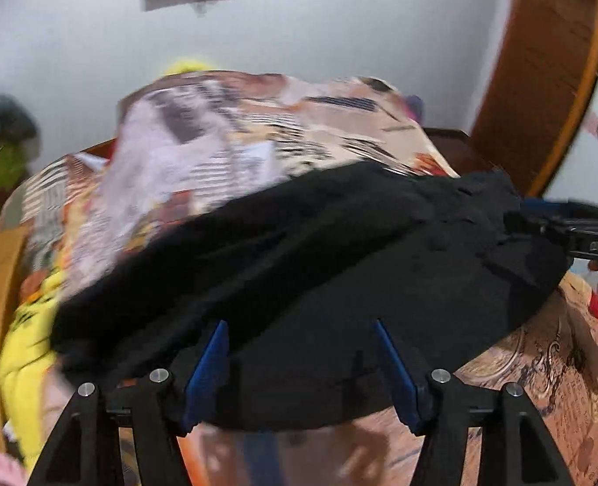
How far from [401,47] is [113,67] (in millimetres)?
1548

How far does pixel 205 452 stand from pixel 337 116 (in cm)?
64.2

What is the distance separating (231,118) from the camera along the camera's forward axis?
455mm

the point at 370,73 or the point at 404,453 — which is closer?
the point at 404,453

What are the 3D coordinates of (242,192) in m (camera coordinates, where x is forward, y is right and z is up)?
(0.381, -0.081, 0.073)

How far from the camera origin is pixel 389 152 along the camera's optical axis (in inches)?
21.63

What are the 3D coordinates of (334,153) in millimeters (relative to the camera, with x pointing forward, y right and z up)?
(373, 51, 129)

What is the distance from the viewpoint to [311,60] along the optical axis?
117.7 centimetres

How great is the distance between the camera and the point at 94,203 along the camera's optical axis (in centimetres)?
35.9

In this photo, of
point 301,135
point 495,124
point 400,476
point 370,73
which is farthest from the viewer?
point 495,124

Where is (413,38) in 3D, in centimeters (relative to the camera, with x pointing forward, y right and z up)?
(117.9, 68.9, 125.3)

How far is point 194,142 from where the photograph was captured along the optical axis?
15.92 inches

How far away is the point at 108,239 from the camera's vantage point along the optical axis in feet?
1.091

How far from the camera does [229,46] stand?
983mm

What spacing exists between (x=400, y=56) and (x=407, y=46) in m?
0.087

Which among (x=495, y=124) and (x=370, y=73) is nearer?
(x=370, y=73)

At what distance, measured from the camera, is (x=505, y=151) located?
152.8cm

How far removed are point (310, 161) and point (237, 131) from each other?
161mm

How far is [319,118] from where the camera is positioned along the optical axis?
546 millimetres

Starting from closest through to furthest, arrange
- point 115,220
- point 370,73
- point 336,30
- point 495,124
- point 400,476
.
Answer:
1. point 400,476
2. point 115,220
3. point 336,30
4. point 370,73
5. point 495,124

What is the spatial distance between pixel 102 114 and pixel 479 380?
5.077 feet

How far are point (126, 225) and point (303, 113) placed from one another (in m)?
0.421
